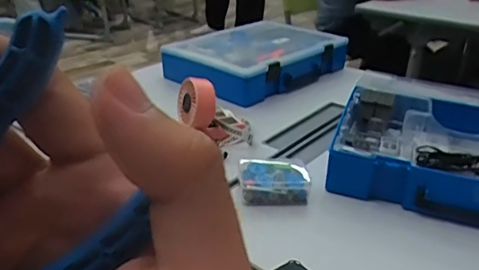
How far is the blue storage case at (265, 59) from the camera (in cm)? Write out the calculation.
Edges: (167, 79), (347, 38)
Actual size ≈ 42.9 cm
Size in the image = √((347 − 167)² + (79 − 38)²) = 185 px
Focal length ≈ 490 px
Depth = focal length × actual size / size in the image = 490 × 42.9 / 185 = 113.6 cm
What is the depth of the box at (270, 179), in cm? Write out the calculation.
Edges: (239, 182), (311, 182)
Actual size ≈ 10.0 cm
Size in the image = 311 − 239 = 72 px
Depth = focal length × actual size / size in the image = 490 × 10.0 / 72 = 68.1 cm
